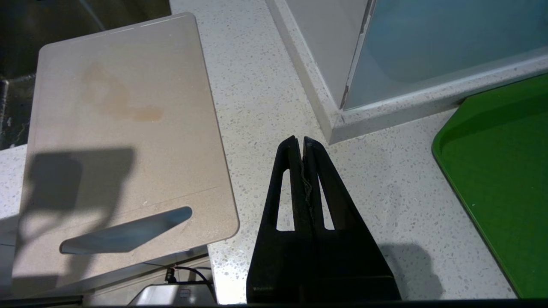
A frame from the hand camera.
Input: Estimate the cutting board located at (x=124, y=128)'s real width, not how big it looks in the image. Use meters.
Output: Roughly 0.273 meters
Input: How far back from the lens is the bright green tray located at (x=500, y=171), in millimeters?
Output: Roughly 344 millimeters
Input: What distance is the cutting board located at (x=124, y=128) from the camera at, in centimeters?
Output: Roughly 40.0 centimeters
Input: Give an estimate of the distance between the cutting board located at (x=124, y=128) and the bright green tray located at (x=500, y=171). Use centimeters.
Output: Roughly 50.9 centimeters
